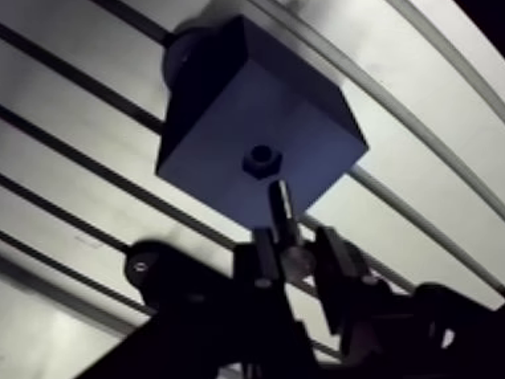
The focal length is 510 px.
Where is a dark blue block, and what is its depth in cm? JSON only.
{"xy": [261, 127], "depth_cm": 22.8}
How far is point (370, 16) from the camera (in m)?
0.262
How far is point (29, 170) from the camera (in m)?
0.331
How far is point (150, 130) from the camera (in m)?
0.311
